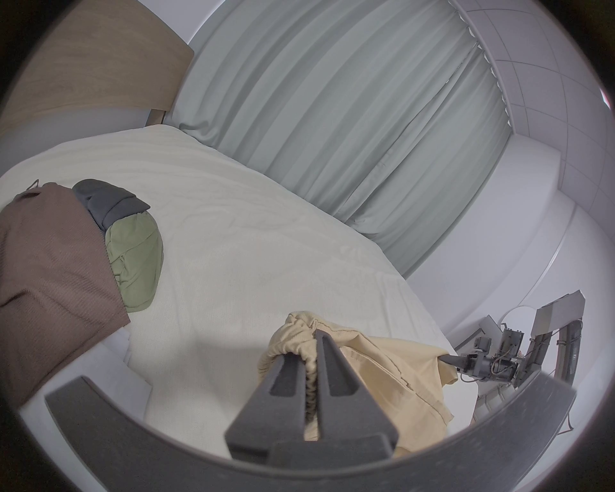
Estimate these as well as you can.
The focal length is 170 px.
the surface at (x=336, y=222) depth from viewpoint: 1201 millimeters
which nearer the surface at (x=161, y=186) or the surface at (x=318, y=261): the surface at (x=161, y=186)
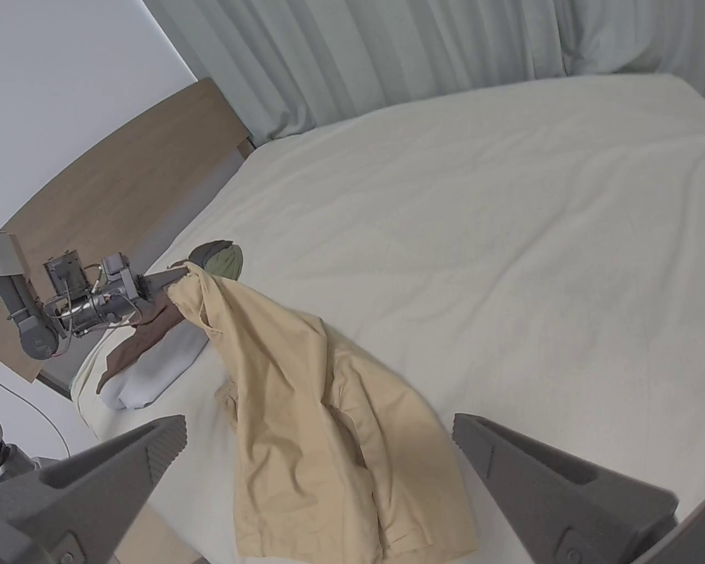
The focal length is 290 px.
the surface at (x=253, y=81) depth from viewpoint: 1138 millimeters
which nearer the surface at (x=155, y=57) or the surface at (x=577, y=359): the surface at (x=577, y=359)
